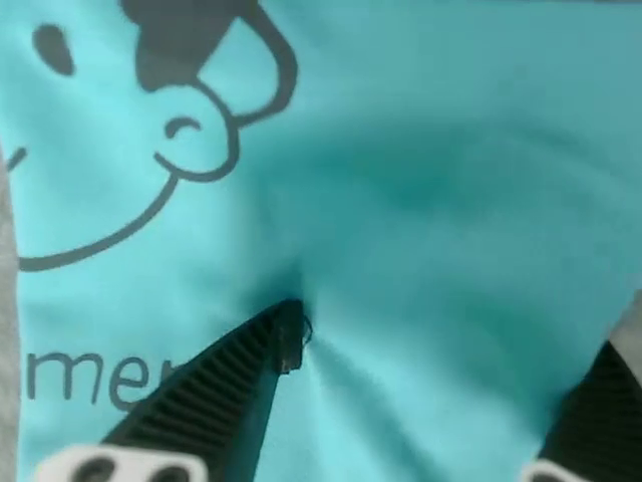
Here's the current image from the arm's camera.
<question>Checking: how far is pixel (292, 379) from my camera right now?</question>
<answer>Roughly 13.1 centimetres</answer>
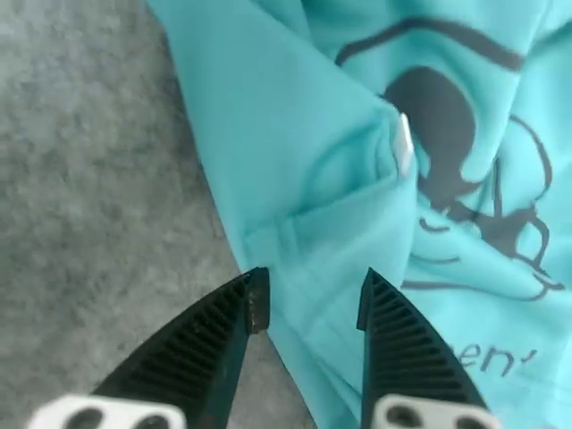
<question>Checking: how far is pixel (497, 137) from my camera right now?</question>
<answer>Roughly 13.3 centimetres</answer>
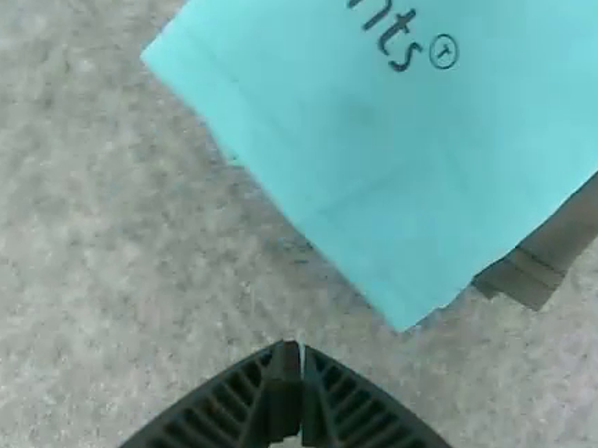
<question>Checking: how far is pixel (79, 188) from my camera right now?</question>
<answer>Roughly 28.6 centimetres</answer>
